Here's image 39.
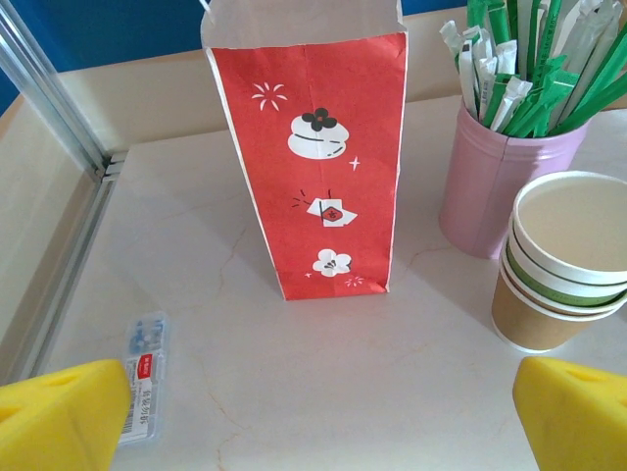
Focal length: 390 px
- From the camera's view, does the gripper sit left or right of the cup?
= left
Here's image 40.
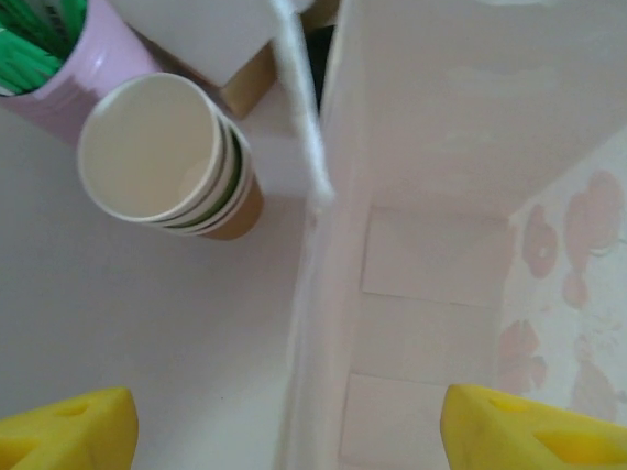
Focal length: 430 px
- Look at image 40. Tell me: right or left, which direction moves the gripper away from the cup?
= right
